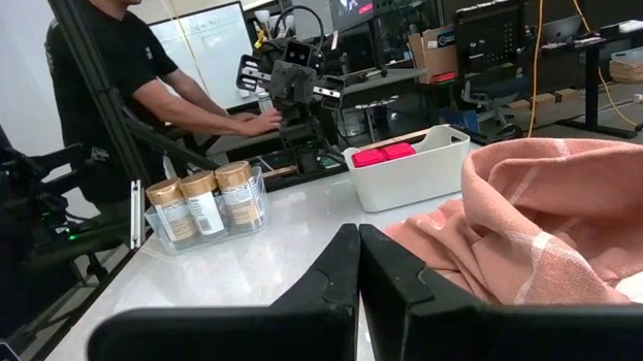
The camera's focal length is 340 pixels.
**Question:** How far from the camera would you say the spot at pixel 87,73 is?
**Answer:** It's roughly 64.1 cm from the lens.

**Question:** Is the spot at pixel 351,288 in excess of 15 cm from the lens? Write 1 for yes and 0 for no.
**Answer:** 0

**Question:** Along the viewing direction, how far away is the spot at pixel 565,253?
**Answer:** Looks like 18.3 cm.

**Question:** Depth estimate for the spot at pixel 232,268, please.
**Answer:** Depth: 48.8 cm.

